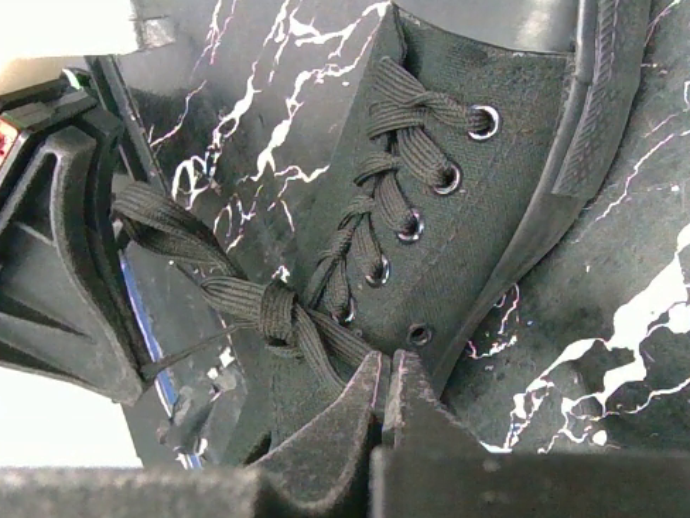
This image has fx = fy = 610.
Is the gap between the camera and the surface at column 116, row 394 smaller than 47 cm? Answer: Yes
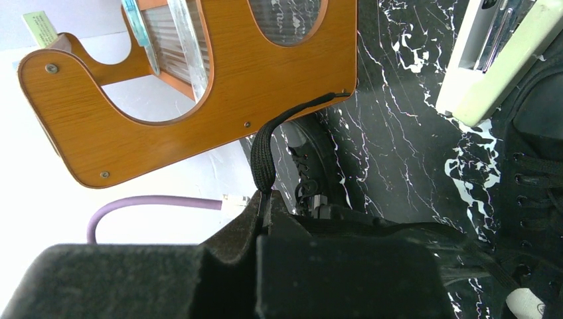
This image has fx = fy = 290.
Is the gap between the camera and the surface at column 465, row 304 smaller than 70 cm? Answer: Yes
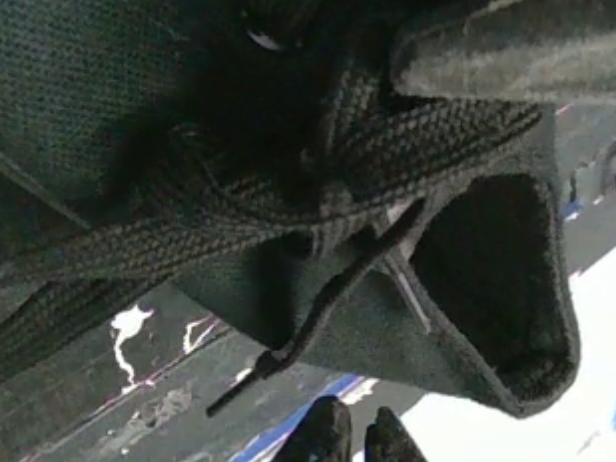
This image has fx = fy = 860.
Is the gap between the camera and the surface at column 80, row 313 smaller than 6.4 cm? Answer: No
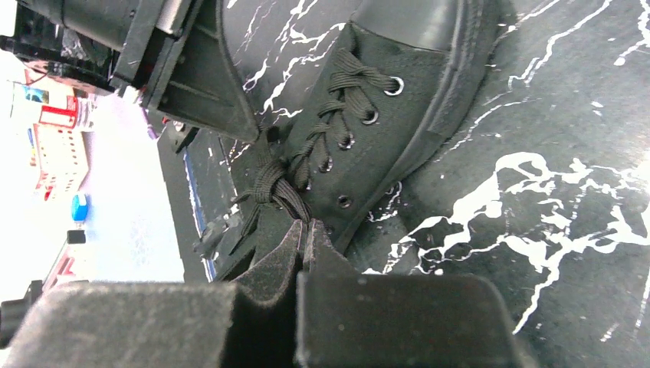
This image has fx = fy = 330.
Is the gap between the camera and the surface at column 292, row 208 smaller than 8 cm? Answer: No
